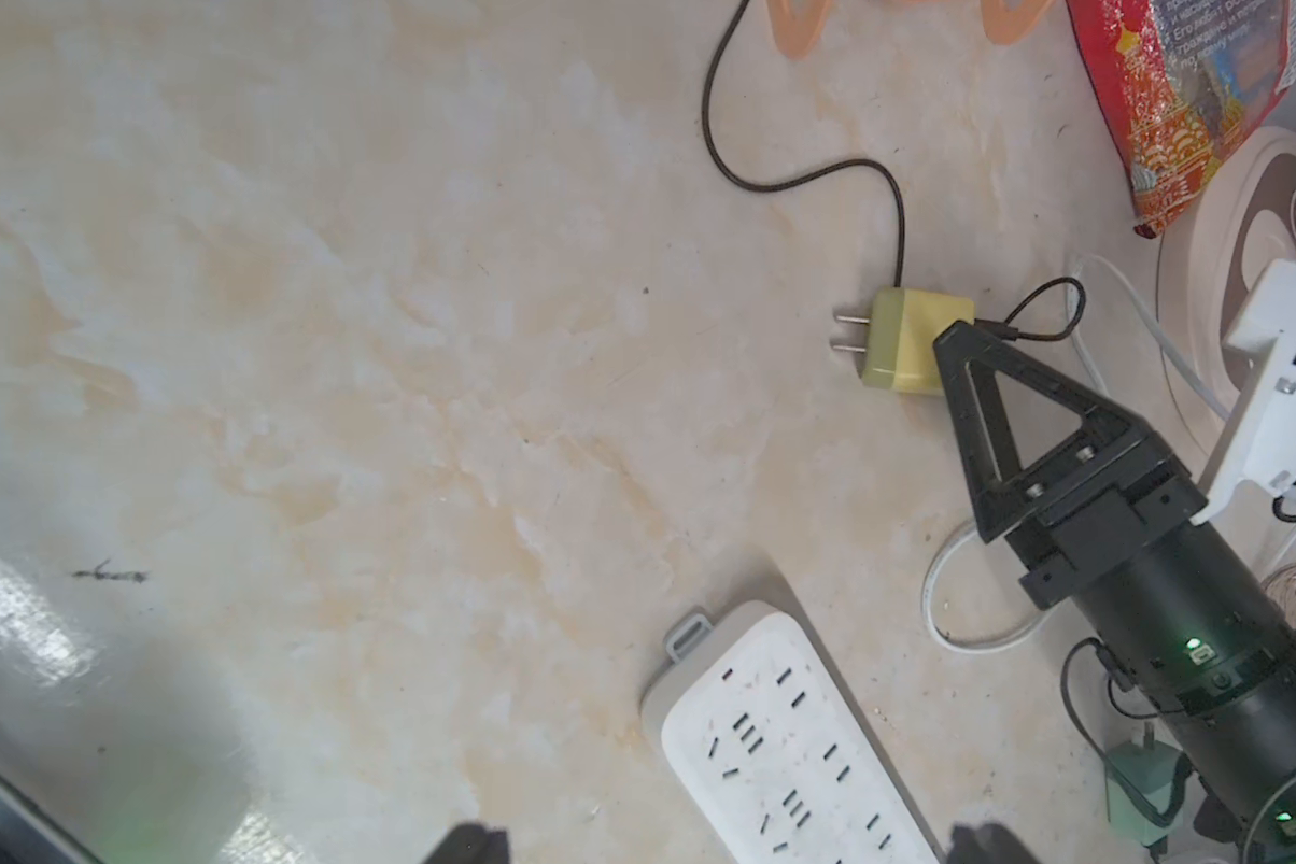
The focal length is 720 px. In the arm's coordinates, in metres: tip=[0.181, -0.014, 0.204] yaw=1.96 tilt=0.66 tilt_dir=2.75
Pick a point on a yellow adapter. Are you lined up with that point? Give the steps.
Yellow adapter: at (904, 339)
Going straight down, the gripper lands at: (442, 555)
Offset right in the image: about 0.191 m
Offset up in the image: about 0.078 m
Image right, in the arm's axes = (cos(yaw), sin(yaw)) = (cos(1.96), sin(1.96)) = (-0.379, 0.925)
Image up, in the arm's axes = (-sin(yaw), cos(yaw)) = (-0.925, -0.379)
Move = offset right * image right + offset up * image up = 0.191 * (-0.379, 0.925) + 0.078 * (-0.925, -0.379) = (-0.145, 0.147) m
New position = tip + move = (0.181, -0.014) + (-0.145, 0.147) = (0.036, 0.133) m
Distance to move = sqrt((-0.145)^2 + 0.147^2) = 0.206 m
Lined up (within 0.02 m)? 0.206 >= 0.02, so no
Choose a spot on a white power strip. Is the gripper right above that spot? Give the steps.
White power strip: at (814, 825)
Going straight down, the gripper lands at: (442, 555)
Offset right in the image: about 0.146 m
Offset up in the image: about -0.117 m
Image right, in the arm's axes = (cos(yaw), sin(yaw)) = (cos(1.96), sin(1.96)) = (-0.379, 0.925)
Image up, in the arm's axes = (-sin(yaw), cos(yaw)) = (-0.925, -0.379)
Move = offset right * image right + offset up * image up = 0.146 * (-0.379, 0.925) + (-0.117) * (-0.925, -0.379) = (0.053, 0.179) m
New position = tip + move = (0.181, -0.014) + (0.053, 0.179) = (0.234, 0.165) m
Distance to move = sqrt(0.053^2 + 0.179^2) = 0.187 m
Lined up (within 0.02 m)? 0.187 >= 0.02, so no
